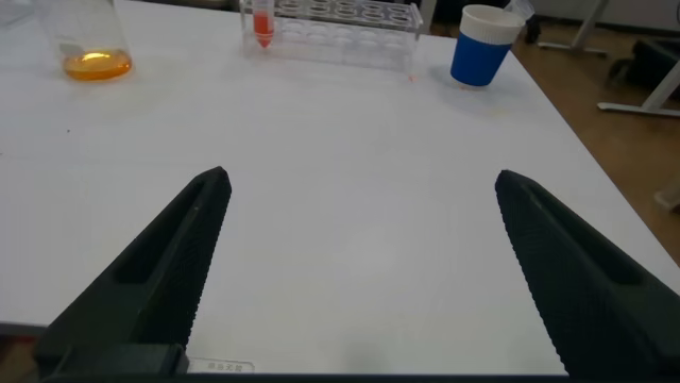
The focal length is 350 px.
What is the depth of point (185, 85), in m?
0.42
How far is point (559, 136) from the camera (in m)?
0.41
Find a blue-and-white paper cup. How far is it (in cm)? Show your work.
Location: (492, 26)
Opposite edges: (458, 41), (506, 51)
Size in pixels = sqrt((506 - 458)**2 + (51 - 41)**2) = 49 px
Physical size ~ 6.2 cm
Depth = focal length * physical size / size in pixels = 350 * 6.2 / 49 = 44.3 cm
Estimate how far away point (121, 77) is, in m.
0.42
